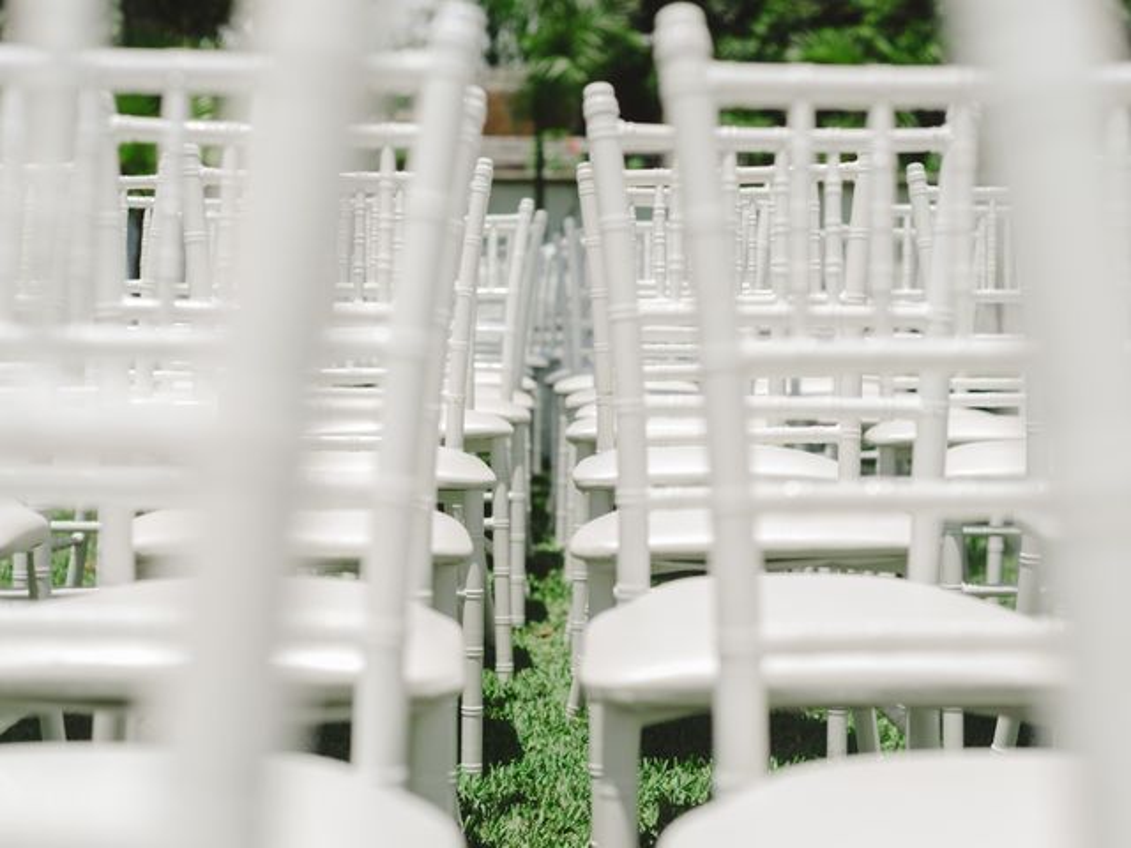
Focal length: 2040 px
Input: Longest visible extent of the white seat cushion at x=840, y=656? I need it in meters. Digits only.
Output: 0.44
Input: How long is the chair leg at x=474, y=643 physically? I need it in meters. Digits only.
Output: 0.40
